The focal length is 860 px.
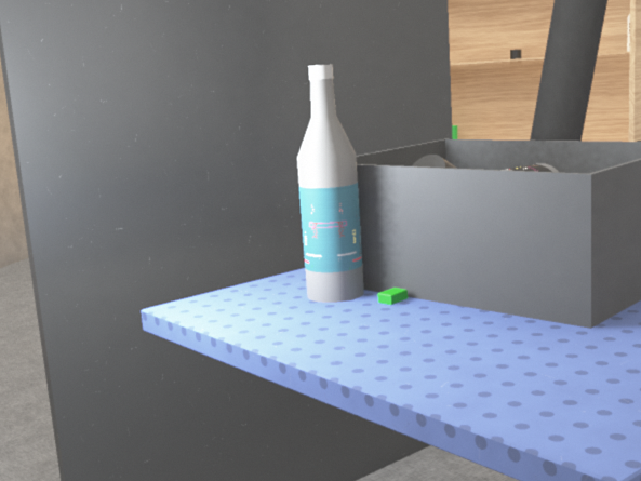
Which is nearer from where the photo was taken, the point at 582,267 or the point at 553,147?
the point at 582,267

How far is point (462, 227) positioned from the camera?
1.041 metres

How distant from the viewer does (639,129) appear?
2423mm

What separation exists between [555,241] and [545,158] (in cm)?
34.7

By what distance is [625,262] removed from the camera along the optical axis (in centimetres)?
99.7

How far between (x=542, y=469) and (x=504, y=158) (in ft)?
2.408

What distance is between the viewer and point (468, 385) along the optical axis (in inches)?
31.92

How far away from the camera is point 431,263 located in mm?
1083

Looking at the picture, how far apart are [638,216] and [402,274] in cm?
29.4

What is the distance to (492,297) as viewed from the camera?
3.382 ft

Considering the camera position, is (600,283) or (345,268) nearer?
(600,283)

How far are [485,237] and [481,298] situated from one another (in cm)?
7.7

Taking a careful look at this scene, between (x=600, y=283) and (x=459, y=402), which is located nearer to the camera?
(x=459, y=402)

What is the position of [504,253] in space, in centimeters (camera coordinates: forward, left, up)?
(100.8, -21.4, -1.5)

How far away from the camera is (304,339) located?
97.7 cm

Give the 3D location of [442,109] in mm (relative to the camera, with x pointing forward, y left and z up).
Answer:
(1967, -277, 296)

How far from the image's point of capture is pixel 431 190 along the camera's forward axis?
1062 millimetres
